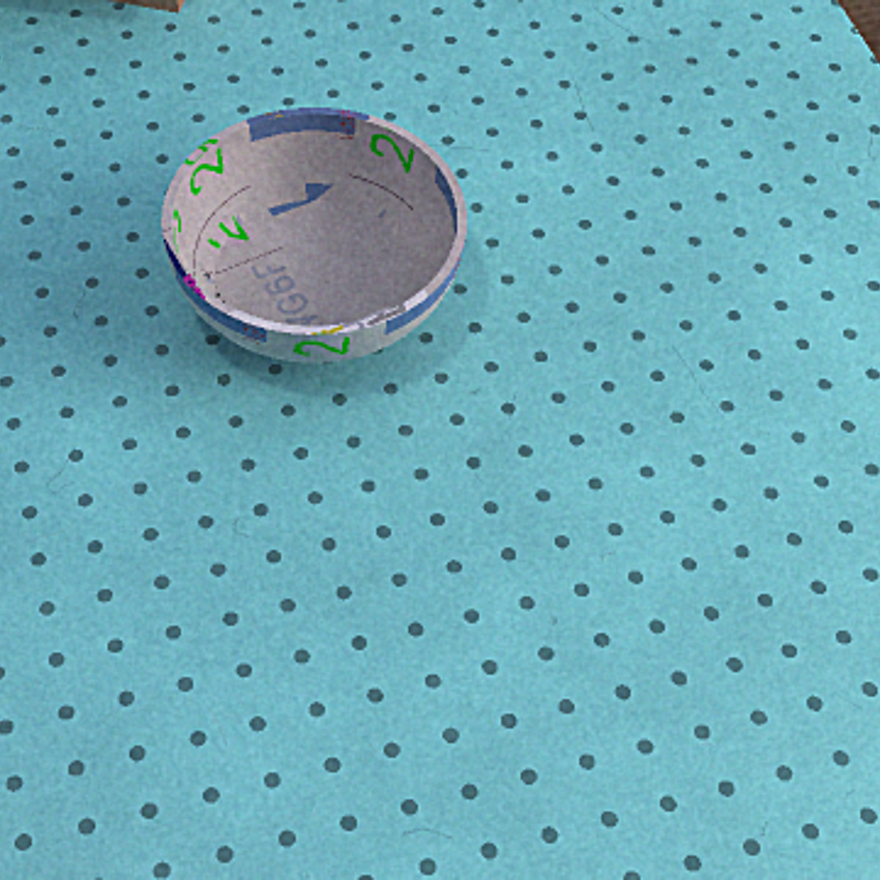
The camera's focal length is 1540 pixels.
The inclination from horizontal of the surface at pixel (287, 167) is 61 deg.
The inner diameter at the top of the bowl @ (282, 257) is 0.076 metres.
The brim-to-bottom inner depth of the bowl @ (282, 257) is 0.024 metres.
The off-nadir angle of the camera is 35 deg.
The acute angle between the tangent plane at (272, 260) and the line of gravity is 90 deg.
